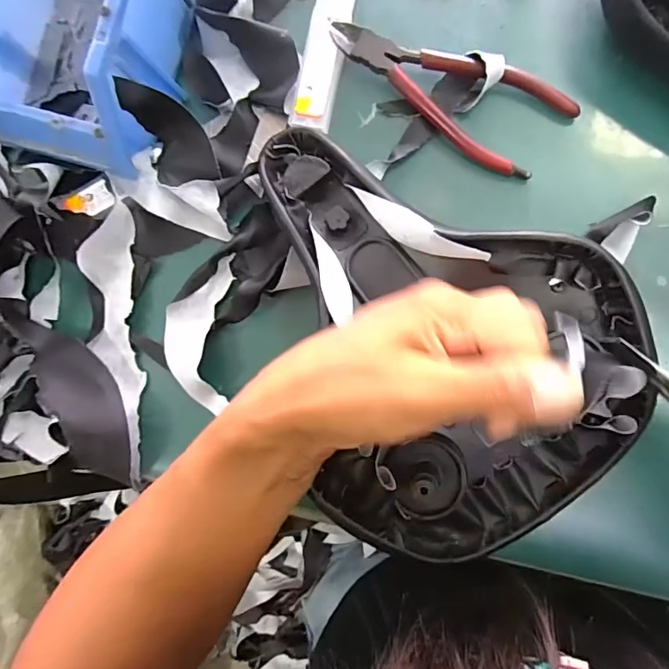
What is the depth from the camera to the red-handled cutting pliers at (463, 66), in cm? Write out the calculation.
Opposite edges: (331, 23), (579, 114)
Actual size across the view ≈ 16.5 cm
Size in the image = √((579 − 331)² + (114 − 23)²) = 264 px
Focal length ≈ 480 px
Depth = focal length × actual size / size in the image = 480 × 16.5 / 264 = 30.0 cm
